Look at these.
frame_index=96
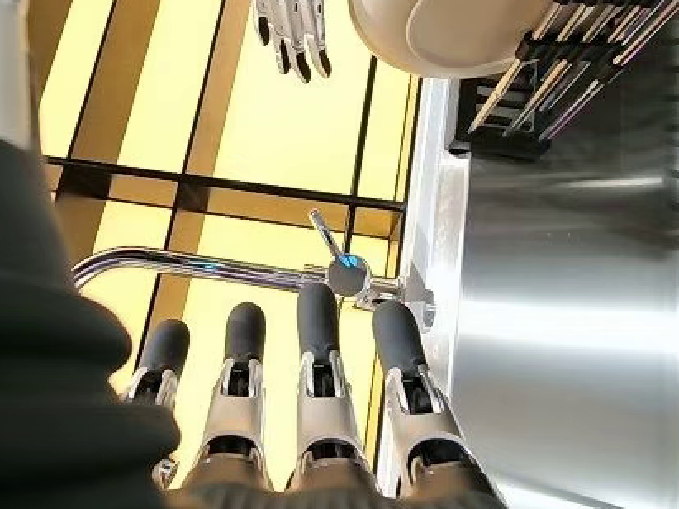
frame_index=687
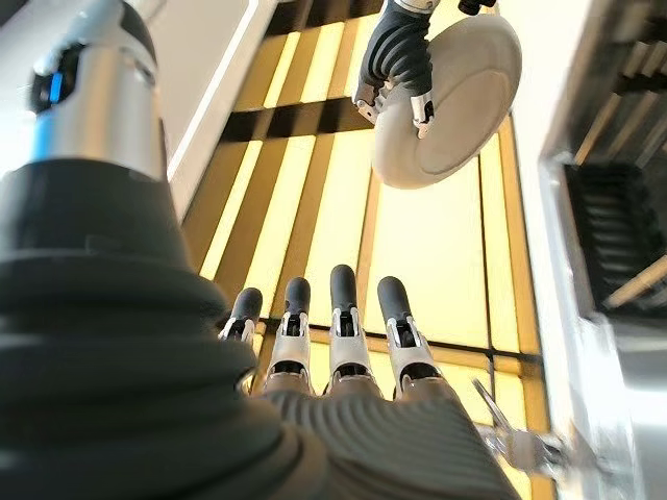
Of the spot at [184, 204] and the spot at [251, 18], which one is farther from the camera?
It's the spot at [251, 18].

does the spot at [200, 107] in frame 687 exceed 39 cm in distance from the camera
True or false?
True

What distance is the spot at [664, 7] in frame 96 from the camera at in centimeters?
Looks like 33.7 cm.

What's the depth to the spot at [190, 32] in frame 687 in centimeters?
Estimated at 84.8 cm.

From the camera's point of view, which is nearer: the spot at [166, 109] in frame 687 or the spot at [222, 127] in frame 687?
Closer: the spot at [166, 109] in frame 687

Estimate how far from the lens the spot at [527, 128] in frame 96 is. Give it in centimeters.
48.1 cm.

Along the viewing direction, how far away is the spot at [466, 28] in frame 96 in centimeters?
The depth is 35.3 cm.

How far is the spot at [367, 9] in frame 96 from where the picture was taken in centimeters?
Estimated at 33.3 cm.

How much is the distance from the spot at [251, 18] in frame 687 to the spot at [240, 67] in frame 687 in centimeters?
About 20.3 cm, straight-line.

